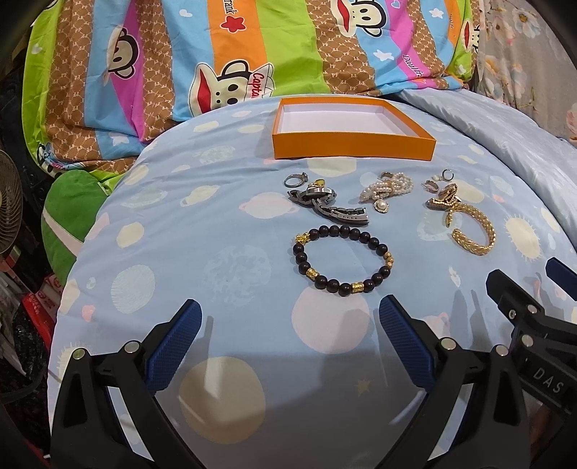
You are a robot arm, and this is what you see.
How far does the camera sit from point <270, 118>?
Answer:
Approx. 14.2 in.
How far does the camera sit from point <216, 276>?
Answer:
Approx. 5.9 in.
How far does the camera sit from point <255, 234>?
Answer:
Approx. 6.9 in.
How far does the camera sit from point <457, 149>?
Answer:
Approx. 10.4 in.
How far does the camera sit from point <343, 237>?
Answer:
Approx. 6.5 in.
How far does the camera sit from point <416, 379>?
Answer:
Approx. 2.4 in.
